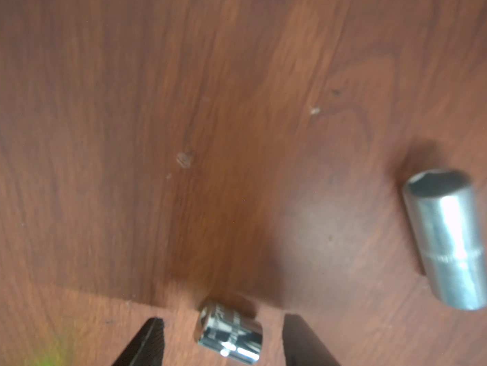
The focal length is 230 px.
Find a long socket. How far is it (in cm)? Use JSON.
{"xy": [446, 237], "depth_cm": 7.4}
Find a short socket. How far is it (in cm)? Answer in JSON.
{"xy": [230, 334], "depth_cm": 9.5}
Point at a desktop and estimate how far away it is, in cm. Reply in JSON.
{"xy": [80, 124], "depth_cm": 7.9}
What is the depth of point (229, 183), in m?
0.085
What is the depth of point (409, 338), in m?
0.111
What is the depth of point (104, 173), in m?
0.085
